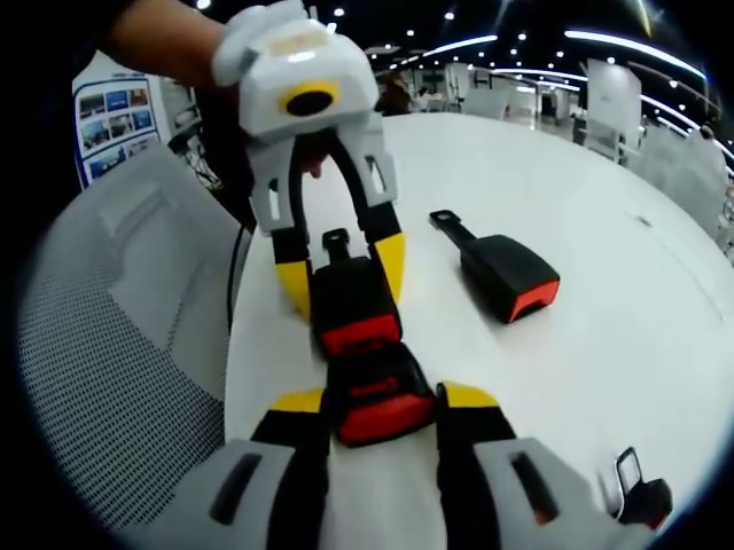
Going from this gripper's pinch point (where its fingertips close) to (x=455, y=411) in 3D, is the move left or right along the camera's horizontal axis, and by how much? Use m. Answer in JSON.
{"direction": "right", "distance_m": 0.026}

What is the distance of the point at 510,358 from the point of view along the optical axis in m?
0.128

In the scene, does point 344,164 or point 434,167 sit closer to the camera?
point 344,164

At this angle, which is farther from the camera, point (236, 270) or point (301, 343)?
point (236, 270)

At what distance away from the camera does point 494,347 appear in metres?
0.136

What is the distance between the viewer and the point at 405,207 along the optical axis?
285 millimetres

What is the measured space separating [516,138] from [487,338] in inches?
32.17

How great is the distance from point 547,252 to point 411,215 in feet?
0.511

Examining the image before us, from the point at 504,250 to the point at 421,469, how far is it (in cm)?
15.4

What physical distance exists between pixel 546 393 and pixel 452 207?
0.751 feet

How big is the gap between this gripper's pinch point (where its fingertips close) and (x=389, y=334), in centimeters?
3.3

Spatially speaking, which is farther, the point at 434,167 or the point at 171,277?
the point at 434,167

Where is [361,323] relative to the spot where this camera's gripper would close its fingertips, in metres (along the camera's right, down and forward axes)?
(-0.011, -0.039, 0.002)

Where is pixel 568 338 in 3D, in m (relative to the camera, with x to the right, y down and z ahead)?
(0.135, 0.040, 0.126)

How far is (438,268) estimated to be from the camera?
0.197 meters

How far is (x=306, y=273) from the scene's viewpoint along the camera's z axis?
0.519 feet

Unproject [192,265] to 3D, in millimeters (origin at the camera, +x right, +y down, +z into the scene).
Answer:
(-182, -16, 191)

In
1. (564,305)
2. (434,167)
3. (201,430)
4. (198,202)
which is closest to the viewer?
(201,430)

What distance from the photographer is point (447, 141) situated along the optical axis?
563mm

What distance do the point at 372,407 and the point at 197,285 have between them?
0.201 metres

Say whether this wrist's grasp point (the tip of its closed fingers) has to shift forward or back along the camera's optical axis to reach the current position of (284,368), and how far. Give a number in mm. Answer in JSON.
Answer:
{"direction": "forward", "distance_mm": 21}

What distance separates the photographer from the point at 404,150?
0.514 metres

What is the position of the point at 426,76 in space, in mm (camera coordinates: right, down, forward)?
(1252, -5038, 4260)

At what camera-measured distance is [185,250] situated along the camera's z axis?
0.616ft

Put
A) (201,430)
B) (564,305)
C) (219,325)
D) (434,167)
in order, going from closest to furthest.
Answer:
1. (201,430)
2. (564,305)
3. (219,325)
4. (434,167)

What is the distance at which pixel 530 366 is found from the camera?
0.121 meters

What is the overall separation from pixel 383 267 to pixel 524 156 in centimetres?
53.1
